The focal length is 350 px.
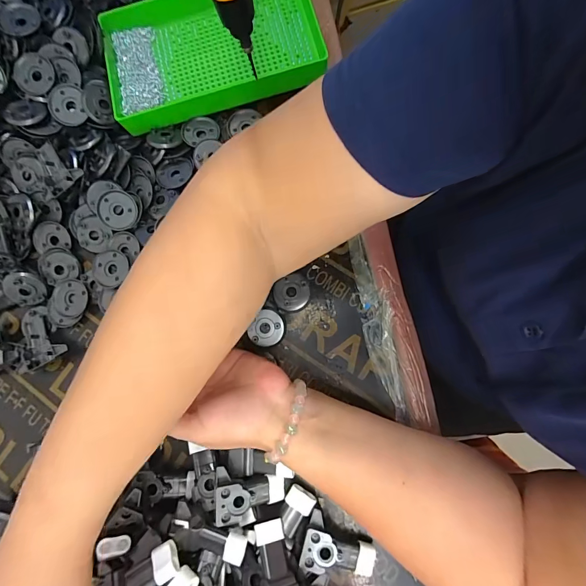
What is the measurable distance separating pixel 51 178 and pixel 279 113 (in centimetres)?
30.0

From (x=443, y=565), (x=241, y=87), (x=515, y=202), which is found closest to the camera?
(x=515, y=202)

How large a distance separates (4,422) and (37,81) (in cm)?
37.5

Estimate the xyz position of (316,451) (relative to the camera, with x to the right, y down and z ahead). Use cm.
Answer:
(1.8, 12.2, 26.5)

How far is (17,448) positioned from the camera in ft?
1.202

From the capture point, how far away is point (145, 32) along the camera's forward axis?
42.5 centimetres

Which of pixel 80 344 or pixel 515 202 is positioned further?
pixel 80 344

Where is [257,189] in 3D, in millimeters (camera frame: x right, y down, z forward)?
(-23, -66, 220)

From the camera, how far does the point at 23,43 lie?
0.376 m

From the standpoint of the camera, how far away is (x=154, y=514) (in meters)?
0.317

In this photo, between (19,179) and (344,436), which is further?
(19,179)

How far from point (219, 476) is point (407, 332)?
22.4cm

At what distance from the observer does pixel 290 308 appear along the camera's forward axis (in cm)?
36.8

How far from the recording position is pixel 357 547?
312mm

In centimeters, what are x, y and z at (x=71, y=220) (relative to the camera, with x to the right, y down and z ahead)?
(-25.2, -8.2, 39.3)

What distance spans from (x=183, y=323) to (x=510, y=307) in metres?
0.215

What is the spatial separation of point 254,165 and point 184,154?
217 millimetres

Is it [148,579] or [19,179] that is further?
[19,179]

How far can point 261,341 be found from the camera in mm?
361

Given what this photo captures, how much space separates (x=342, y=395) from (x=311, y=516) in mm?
112

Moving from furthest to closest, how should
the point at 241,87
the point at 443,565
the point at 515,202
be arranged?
1. the point at 241,87
2. the point at 443,565
3. the point at 515,202

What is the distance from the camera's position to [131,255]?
0.385 m

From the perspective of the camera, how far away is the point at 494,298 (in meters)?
0.239
